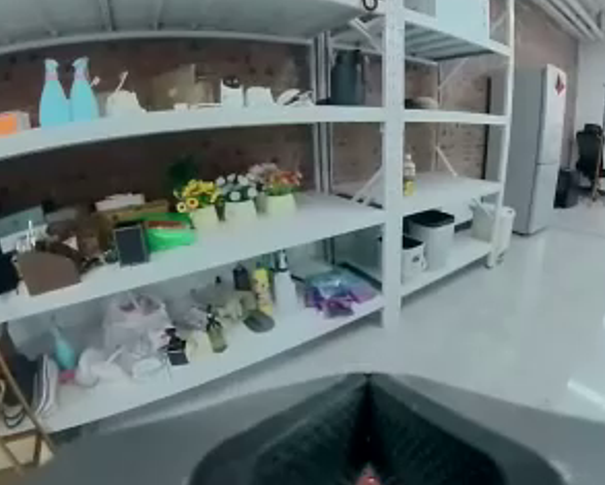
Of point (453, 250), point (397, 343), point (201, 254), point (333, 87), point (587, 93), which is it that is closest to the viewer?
point (201, 254)

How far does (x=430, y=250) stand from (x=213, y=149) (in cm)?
116.6

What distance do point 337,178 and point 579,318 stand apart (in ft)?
5.211

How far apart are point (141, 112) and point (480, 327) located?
1.606 metres

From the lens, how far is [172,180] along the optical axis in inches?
46.64

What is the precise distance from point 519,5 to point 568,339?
10.652 feet

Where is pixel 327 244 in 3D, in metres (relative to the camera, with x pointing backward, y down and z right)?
(-1.824, 0.013, 0.142)

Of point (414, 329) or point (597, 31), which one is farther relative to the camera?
point (597, 31)

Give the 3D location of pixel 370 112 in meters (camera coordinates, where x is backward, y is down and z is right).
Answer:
(-1.061, -0.475, 0.235)

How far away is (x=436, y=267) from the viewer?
5.019ft

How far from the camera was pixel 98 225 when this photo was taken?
3.353 feet

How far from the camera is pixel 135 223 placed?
88.0 cm

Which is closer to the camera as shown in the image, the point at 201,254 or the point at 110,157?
the point at 201,254

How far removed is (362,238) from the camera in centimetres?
165.6

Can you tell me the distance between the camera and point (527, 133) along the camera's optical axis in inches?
78.68

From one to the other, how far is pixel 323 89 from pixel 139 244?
117.6 centimetres

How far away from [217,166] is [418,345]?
1250 millimetres

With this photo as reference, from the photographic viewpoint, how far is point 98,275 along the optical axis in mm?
848

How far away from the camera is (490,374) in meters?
1.052

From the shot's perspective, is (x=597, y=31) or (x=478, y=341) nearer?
(x=478, y=341)

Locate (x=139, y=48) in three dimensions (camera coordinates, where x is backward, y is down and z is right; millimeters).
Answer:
(-1173, -805, -723)

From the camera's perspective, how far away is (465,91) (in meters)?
2.137

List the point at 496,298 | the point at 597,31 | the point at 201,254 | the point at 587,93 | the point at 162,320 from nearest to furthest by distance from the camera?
the point at 201,254 → the point at 162,320 → the point at 496,298 → the point at 597,31 → the point at 587,93
